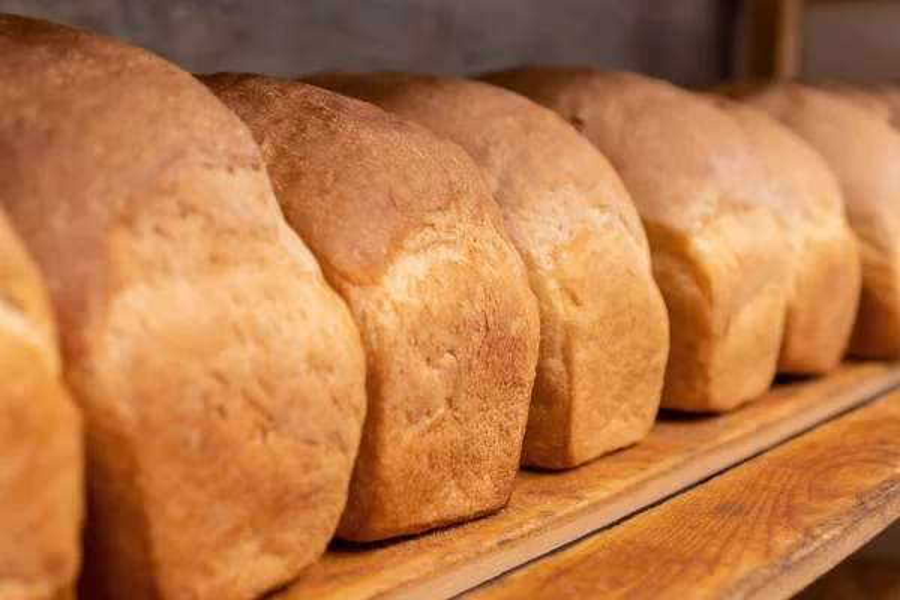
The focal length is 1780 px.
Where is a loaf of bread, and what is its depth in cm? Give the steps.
Position in the image: (405, 299)
Edge pixels: (329, 92), (482, 510)
Size in the image = √((482 − 329)² + (510 − 92)²) = 445 px
Real size ≈ 17.0 cm
Distance from the camera = focal length × real size ÷ size in the image = 1780 × 17.0 ÷ 445 = 68.0 cm
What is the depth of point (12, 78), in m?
0.59
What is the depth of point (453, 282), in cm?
68.2
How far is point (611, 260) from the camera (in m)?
0.79
